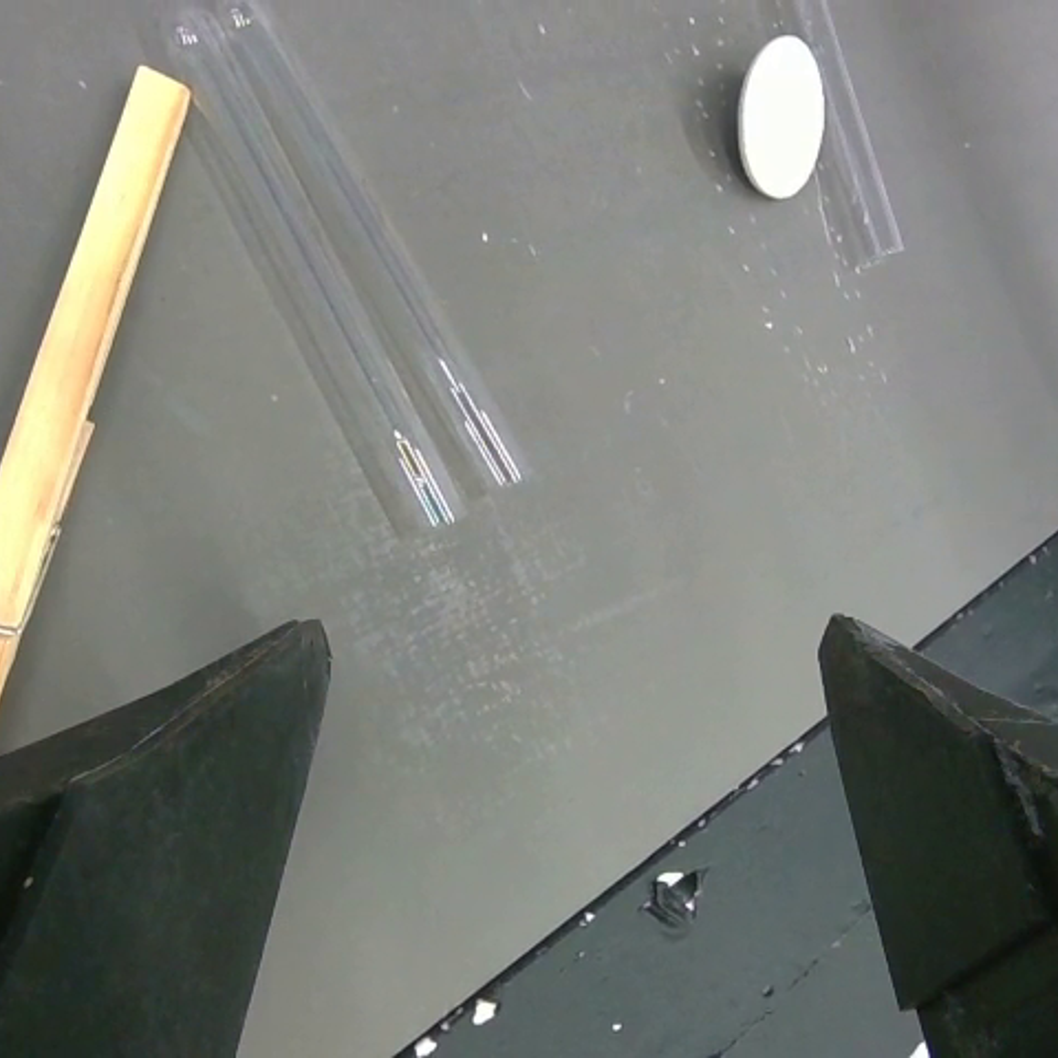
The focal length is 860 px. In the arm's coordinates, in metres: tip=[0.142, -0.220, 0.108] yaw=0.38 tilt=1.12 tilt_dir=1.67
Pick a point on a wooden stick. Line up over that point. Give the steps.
Wooden stick: at (51, 430)
Where the gripper would land: (396, 657)
Gap right in the picture ≈ -0.085 m
Gap up in the picture ≈ 0.047 m
Picture right, in the arm's axes = (cos(yaw), sin(yaw)) = (cos(0.38), sin(0.38)) = (0.929, 0.371)
Picture up, in the arm's axes = (-sin(yaw), cos(yaw)) = (-0.371, 0.929)
Move = gap right × picture right + gap up × picture up = -0.085 × (0.929, 0.371) + 0.047 × (-0.371, 0.929) = (-0.096, 0.012) m
Target = tip + move = (0.142, -0.220) + (-0.096, 0.012) = (0.046, -0.208) m
Distance to move = √((-0.096)² + 0.012²) = 0.097 m
Lined up to begin with (within 0.02 m)? 0.097 ≥ 0.02, so no
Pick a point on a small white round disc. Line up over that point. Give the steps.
Small white round disc: at (781, 100)
Where the gripper would land: (396, 657)
Gap right in the picture ≈ 0.124 m
Gap up in the picture ≈ 0.197 m
Picture right, in the arm's axes = (cos(yaw), sin(yaw)) = (cos(0.38), sin(0.38)) = (0.929, 0.371)
Picture up, in the arm's axes = (-sin(yaw), cos(yaw)) = (-0.371, 0.929)
Move = gap right × picture right + gap up × picture up = 0.124 × (0.929, 0.371) + 0.197 × (-0.371, 0.929) = (0.042, 0.229) m
Target = tip + move = (0.142, -0.220) + (0.042, 0.229) = (0.184, 0.009) m
Distance to move = √(0.042² + 0.229²) = 0.233 m
Lined up to begin with (within 0.02 m)? 0.233 ≥ 0.02, so no
